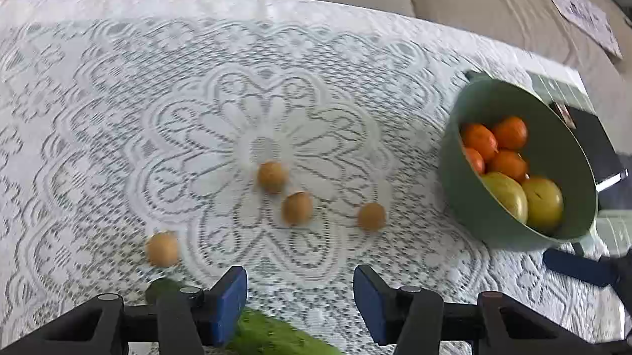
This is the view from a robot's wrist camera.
> In this picture, how far from the camera is the small brown round fruit @ <298, 206>? (in mm) Answer in a sentence.
It's 305 mm away.
> What gripper opening do I need for the small brown round fruit @ <298, 206>? (in mm) Tell me briefly.
Best guess: 26 mm.
> Tell me how far into the scene the green bowl @ <554, 154> sits, measured from the camera. (in mm) Answer in a sentence.
It's 369 mm away.
> What's the z-distance of the orange @ <510, 131> from the camera? (in mm) Tell me briefly.
367 mm, roughly.
